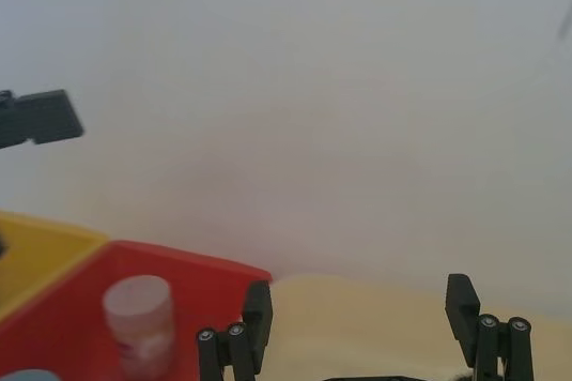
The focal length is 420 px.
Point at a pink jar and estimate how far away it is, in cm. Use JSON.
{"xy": [138, 302], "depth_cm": 33.0}
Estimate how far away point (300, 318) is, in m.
0.380
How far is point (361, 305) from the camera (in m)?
0.367
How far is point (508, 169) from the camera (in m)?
0.359
